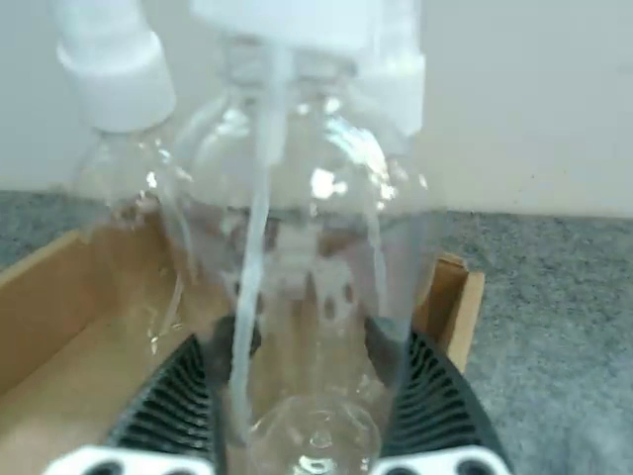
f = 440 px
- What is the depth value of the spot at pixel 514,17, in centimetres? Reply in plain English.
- Looking through the camera, the spot at pixel 514,17 is about 21.0 cm away.
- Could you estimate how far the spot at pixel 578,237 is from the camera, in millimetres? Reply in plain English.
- From where the picture was taken, the spot at pixel 578,237 is about 245 mm away.
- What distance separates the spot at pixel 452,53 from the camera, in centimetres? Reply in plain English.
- The estimated depth of the spot at pixel 452,53 from the camera is 22.2 cm.
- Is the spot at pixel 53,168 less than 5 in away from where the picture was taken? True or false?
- False.
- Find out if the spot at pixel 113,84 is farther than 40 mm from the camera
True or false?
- True.
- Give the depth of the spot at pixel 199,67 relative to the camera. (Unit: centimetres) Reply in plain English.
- The spot at pixel 199,67 is at a depth of 23.6 cm.
